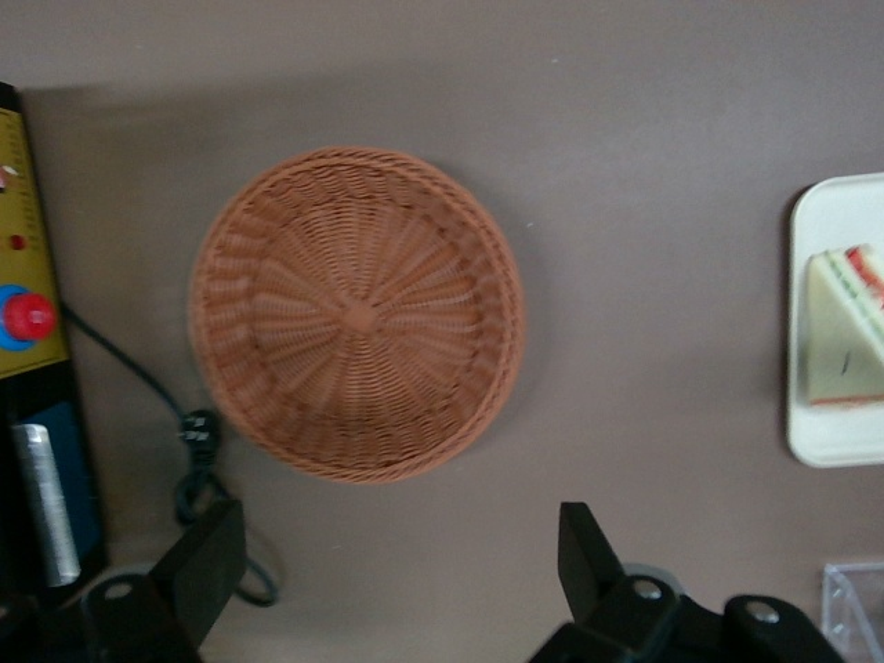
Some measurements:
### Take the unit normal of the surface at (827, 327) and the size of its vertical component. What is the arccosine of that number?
15 degrees.

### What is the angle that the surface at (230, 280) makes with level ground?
56 degrees.

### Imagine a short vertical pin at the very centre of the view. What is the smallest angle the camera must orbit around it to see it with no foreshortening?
79 degrees.

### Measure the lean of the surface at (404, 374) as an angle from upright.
89 degrees.

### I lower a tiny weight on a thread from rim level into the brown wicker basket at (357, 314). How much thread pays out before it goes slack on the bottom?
5 cm.

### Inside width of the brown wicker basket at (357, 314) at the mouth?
27 cm.

